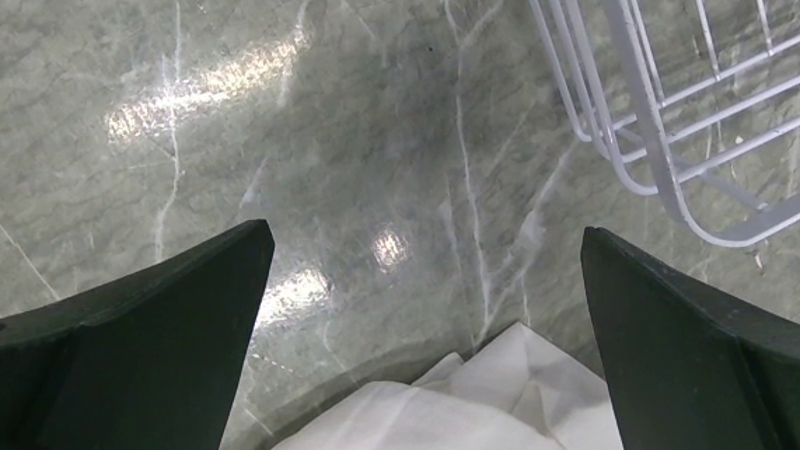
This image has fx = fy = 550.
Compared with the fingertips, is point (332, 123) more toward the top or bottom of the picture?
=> top
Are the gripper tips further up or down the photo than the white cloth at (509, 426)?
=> up
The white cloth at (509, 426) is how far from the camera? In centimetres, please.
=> ~23cm
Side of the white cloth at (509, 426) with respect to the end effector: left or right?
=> right
